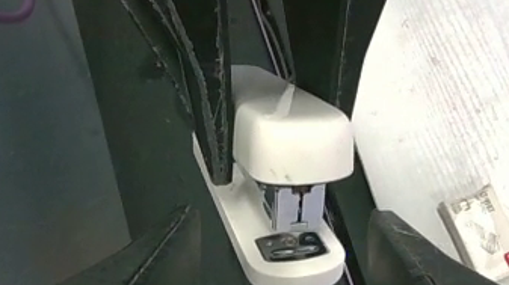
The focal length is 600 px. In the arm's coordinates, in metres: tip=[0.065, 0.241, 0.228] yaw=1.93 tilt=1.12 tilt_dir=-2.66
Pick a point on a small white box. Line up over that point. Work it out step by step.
Small white box: at (476, 222)
Where the gripper would land: (296, 226)
Gap right in the picture ≈ 0.061 m
Gap up in the picture ≈ 0.021 m
Picture right, in the arm's axes = (cos(yaw), sin(yaw)) = (cos(1.93), sin(1.93)) = (-0.352, 0.936)
Picture up, in the arm's axes = (-sin(yaw), cos(yaw)) = (-0.936, -0.352)
Move = gap right × picture right + gap up × picture up = 0.061 × (-0.352, 0.936) + 0.021 × (-0.936, -0.352) = (-0.041, 0.050) m
Target = tip + move = (0.065, 0.241) + (-0.041, 0.050) = (0.024, 0.291) m
Length of the move = √((-0.041)² + 0.050²) = 0.065 m
Lined up to begin with (within 0.02 m)? 0.065 ≥ 0.02, so no
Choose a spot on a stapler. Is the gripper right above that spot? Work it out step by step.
Stapler: at (292, 139)
Where the gripper would land: (296, 226)
Gap right in the picture ≈ 0.003 m
Gap up in the picture ≈ 0.020 m
Picture right, in the arm's axes = (cos(yaw), sin(yaw)) = (cos(1.93), sin(1.93)) = (-0.352, 0.936)
Picture up, in the arm's axes = (-sin(yaw), cos(yaw)) = (-0.936, -0.352)
Move = gap right × picture right + gap up × picture up = 0.003 × (-0.352, 0.936) + 0.020 × (-0.936, -0.352) = (-0.020, -0.004) m
Target = tip + move = (0.065, 0.241) + (-0.020, -0.004) = (0.045, 0.237) m
Length of the move = √((-0.020)² + (-0.004)²) = 0.02040 m
Lined up (within 0.02 m)? 0.02040 ≥ 0.02, so no
